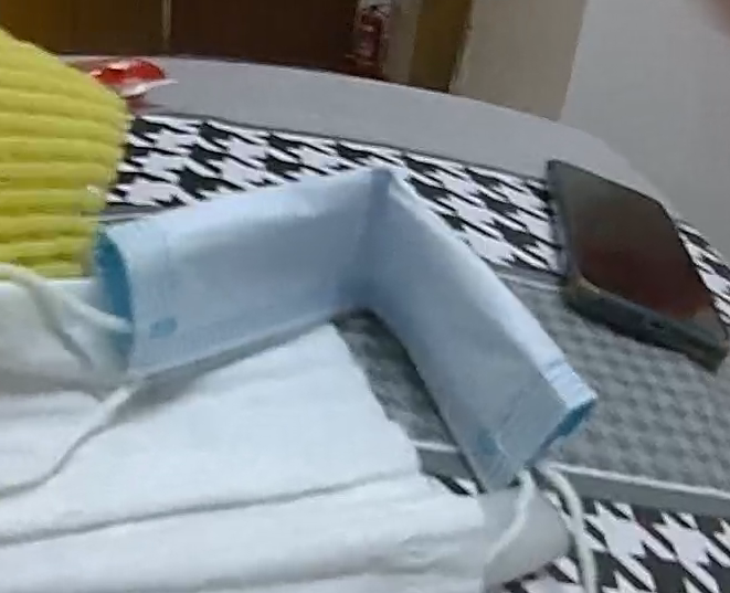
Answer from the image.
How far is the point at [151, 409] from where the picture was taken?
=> About 16.2 cm.
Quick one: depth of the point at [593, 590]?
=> Estimated at 14.1 cm.
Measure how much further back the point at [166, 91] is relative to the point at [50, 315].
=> Estimated 27.0 cm.
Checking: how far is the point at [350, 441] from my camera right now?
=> I'd say 16.8 cm.
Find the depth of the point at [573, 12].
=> Roughly 123.4 cm from the viewpoint.
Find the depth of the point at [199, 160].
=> It's roughly 31.3 cm from the lens.
